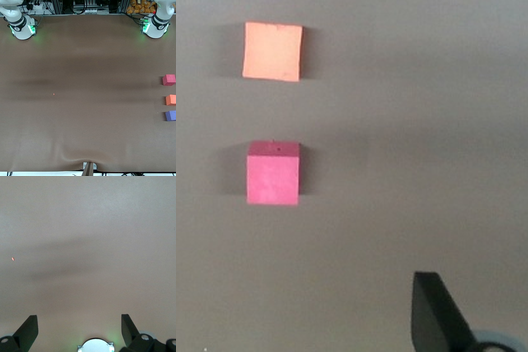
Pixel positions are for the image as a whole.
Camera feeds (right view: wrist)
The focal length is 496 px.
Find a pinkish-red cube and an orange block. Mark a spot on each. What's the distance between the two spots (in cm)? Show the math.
Pinkish-red cube: pixel (273, 175), depth ≈ 57.3 cm
Orange block: pixel (273, 50), depth ≈ 54.0 cm
Gap in the image plane ≈ 14.0 cm
Depth gap = 57.3 - 54.0 = 3.3 cm
Total distance = √(gap in the image plane² + depth gap²) = √(14.0² + 3.3²) = 14.4 cm
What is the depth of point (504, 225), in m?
0.653
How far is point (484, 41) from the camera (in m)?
0.600
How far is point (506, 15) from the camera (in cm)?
59.4
